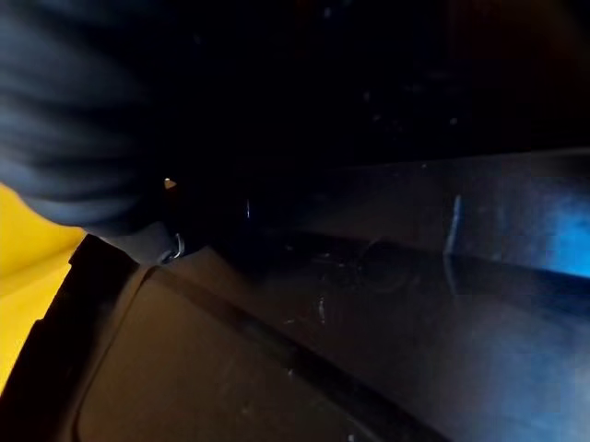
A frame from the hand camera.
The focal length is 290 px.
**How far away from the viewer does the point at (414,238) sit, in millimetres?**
82 millimetres.

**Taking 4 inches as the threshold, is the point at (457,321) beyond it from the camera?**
Nope.

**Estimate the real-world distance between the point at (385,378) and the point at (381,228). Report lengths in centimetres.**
4.1 centimetres.

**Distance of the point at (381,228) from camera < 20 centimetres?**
Yep.

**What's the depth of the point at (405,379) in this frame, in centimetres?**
7.3 centimetres.

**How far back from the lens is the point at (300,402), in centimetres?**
8.6 centimetres.

